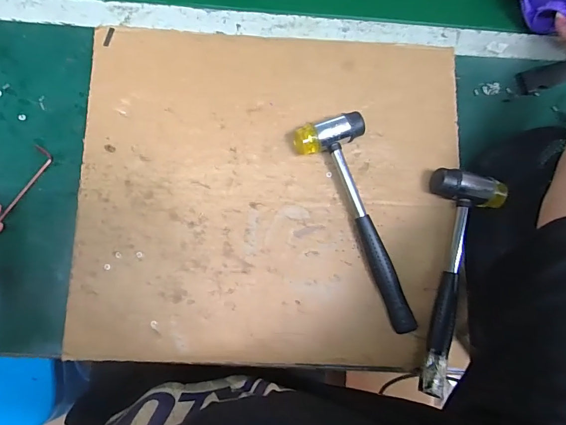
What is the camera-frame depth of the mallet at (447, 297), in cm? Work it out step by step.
Edge pixels: (486, 176), (420, 390)
Real span parallel to the image plane ≈ 25.1 cm
Span in pixels = sqrt((486 - 420)^2 + (390 - 176)^2) = 224 px
Focal length ≈ 360 px
Distance from the camera = focal length * real span / span in pixels = 360 * 25.1 / 224 = 40.3 cm
